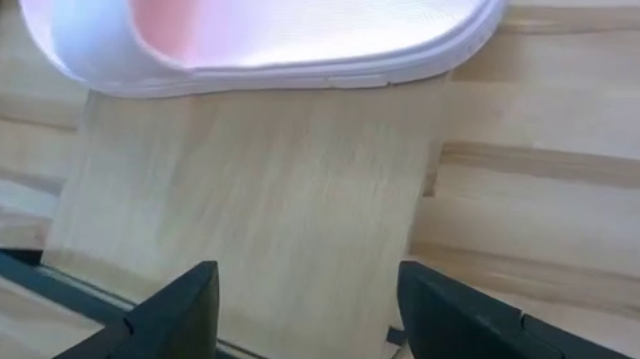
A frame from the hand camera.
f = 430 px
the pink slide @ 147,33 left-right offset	7.1 centimetres to the left
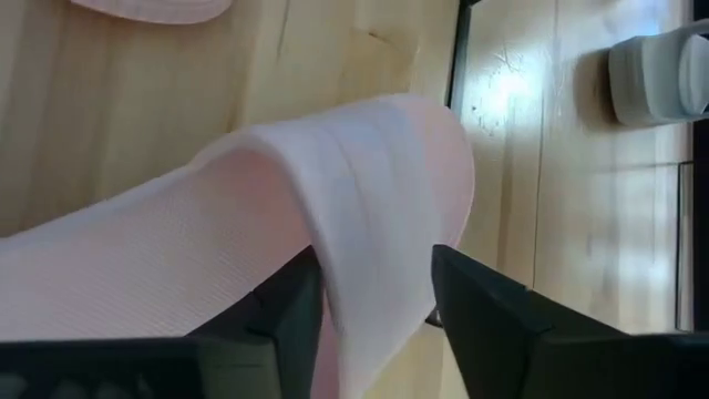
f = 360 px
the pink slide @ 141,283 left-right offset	8.1 centimetres to the left
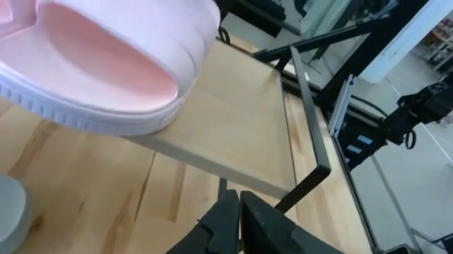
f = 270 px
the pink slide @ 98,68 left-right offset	7.5 centimetres to the left
